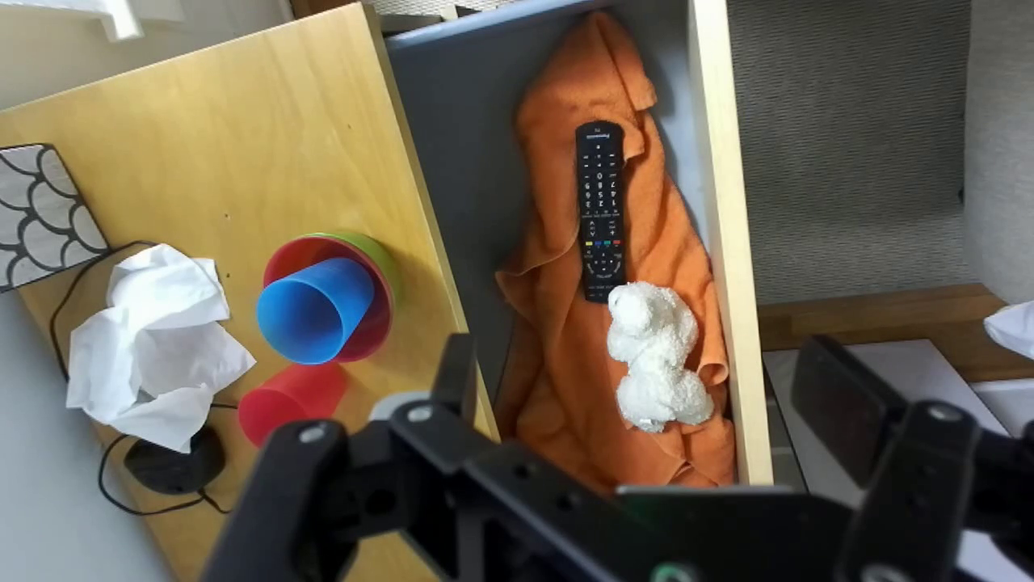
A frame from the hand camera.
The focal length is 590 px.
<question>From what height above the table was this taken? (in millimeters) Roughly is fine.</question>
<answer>487</answer>
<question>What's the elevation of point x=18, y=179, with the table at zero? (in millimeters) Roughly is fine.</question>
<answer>54</answer>
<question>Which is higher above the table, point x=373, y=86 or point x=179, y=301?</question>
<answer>point x=179, y=301</answer>
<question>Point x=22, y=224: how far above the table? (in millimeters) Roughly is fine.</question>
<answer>70</answer>
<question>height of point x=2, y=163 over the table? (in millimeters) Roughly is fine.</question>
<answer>58</answer>
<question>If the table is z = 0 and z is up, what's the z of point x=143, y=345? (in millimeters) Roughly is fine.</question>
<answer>50</answer>
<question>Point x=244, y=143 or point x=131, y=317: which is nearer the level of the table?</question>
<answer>point x=244, y=143</answer>
